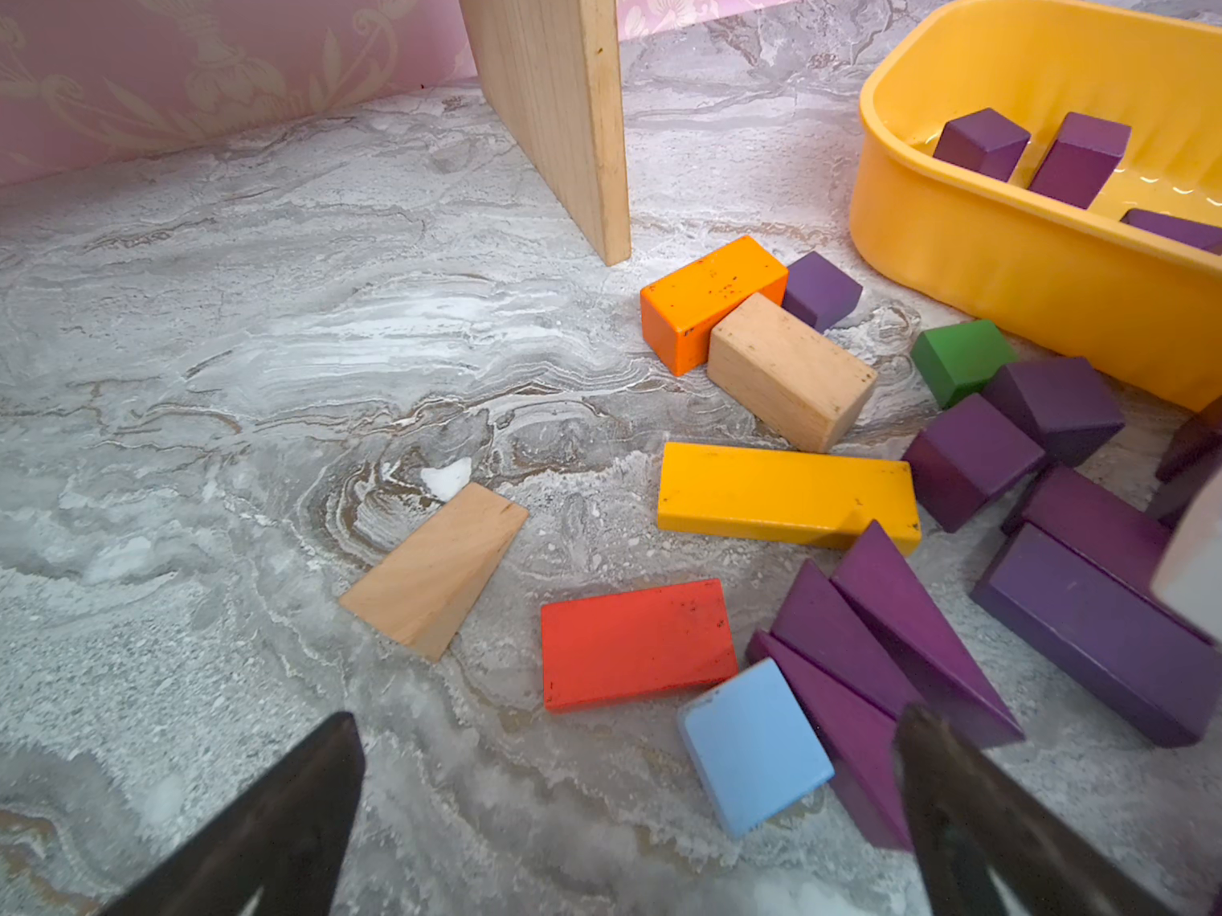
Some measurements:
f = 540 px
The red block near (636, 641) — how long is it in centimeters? 6.0 centimeters.
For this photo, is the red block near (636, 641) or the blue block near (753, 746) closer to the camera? Closer: the blue block
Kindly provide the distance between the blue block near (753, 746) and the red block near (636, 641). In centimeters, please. Just about 4.4 centimeters.
